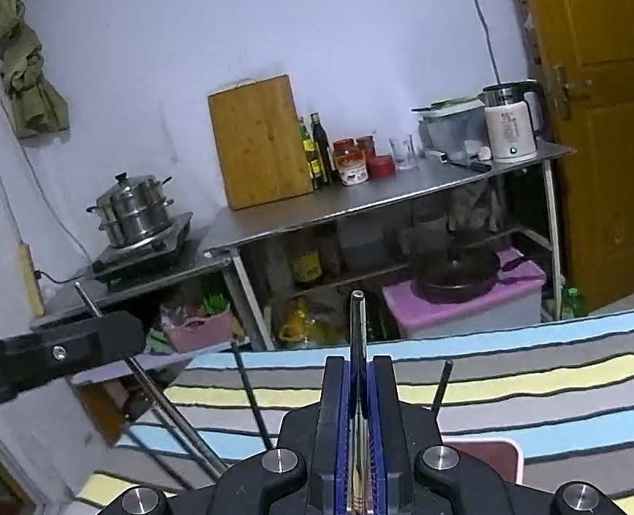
Input: What distance separates pixel (437, 175) from the camera? I need it in m.
Output: 1.34 m, roughly.
Input: Do you think pixel (176, 456) or pixel (12, 176) is closer to the camera?
Output: The nearer one is pixel (176, 456).
Input: Please report the distance between the lens and pixel (629, 54). I need it in m.
Output: I'd say 1.23 m.
Input: Depth of pixel (360, 40) from the viewer? I need it in m.
Output: Approximately 1.52 m.
Input: How far does pixel (153, 341) lie from the point of view of this shot? I need it in m.
Output: About 1.38 m from the camera.
Input: How far off is pixel (629, 222) from whoever took this picture? I need it in m.
Output: 1.45 m from the camera.
Input: need distance pixel (153, 341) to pixel (360, 40)
I need it in m.
Output: They're about 1.28 m apart.
